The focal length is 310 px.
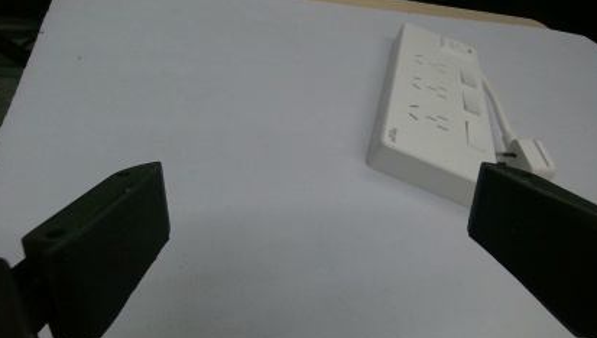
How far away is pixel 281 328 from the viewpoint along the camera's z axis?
145 millimetres

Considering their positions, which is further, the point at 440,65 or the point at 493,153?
the point at 440,65

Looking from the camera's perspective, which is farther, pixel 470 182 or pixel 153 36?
pixel 153 36

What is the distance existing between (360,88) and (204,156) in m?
0.159

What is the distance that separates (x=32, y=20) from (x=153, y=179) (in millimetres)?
1637

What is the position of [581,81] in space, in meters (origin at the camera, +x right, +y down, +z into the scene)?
(0.378, -0.117, 0.417)

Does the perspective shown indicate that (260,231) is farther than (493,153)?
No

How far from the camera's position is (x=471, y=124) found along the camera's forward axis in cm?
24.4

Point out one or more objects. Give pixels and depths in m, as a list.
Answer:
- white plug (531,155): 0.223 m

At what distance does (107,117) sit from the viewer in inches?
7.84

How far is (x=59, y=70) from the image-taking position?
21.6 cm

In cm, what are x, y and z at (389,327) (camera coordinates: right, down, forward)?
(4.6, 8.0, 15.6)

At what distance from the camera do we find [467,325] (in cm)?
16.6

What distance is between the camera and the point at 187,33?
276 millimetres

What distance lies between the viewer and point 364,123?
25.5 cm

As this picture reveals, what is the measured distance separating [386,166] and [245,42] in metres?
0.175

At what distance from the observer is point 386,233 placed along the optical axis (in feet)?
0.630

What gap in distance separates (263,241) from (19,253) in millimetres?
112
